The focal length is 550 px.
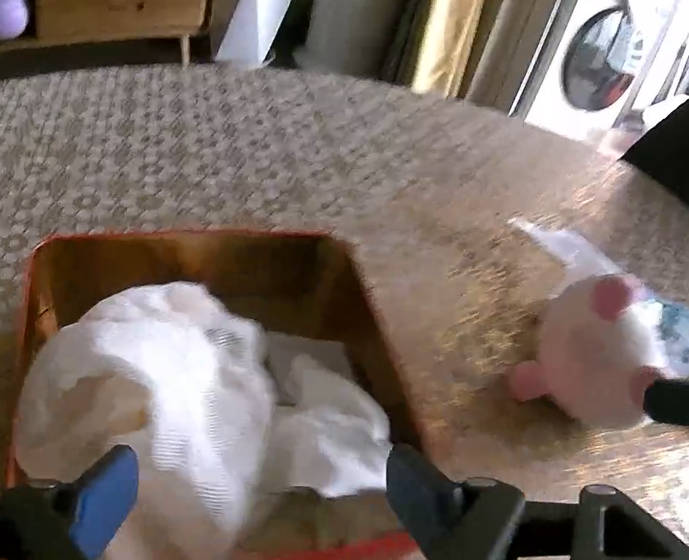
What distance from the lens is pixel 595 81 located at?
1.920 metres

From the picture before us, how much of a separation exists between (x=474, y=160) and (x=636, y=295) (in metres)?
0.306

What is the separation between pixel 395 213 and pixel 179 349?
28.1 cm

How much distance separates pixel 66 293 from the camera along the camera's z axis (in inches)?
11.34

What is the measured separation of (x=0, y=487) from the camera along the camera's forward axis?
21.7 cm

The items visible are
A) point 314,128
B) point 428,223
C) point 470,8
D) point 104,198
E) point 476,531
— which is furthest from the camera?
point 470,8

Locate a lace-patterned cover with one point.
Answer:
(196, 145)

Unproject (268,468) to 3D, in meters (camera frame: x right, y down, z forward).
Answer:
(-0.031, 0.080, 0.222)

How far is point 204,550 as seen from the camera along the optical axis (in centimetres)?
19.3

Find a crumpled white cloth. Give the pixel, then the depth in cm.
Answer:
(160, 379), 19.4 cm

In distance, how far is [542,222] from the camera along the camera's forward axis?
54.3 centimetres

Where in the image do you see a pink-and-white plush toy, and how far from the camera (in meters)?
[598,350], 0.322 meters

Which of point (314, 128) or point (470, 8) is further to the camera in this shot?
point (470, 8)

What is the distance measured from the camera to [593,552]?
0.067 m

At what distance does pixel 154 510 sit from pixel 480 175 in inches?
19.10

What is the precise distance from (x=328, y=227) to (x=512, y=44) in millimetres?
1501

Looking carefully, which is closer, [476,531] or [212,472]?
[476,531]

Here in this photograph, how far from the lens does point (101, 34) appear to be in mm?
1349

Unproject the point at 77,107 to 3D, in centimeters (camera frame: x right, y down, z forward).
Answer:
(-25.3, -17.4, 46.8)

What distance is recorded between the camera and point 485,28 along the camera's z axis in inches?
62.71
